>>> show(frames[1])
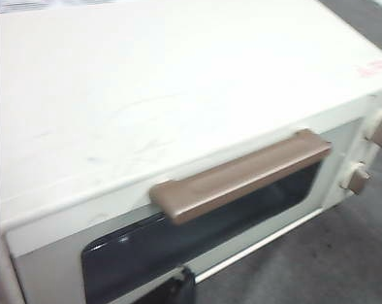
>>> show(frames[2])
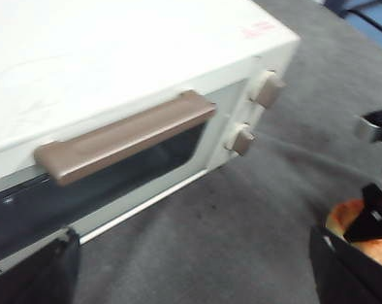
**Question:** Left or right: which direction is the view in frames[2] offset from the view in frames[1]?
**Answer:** Right

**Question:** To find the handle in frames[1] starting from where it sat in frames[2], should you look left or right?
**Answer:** Right

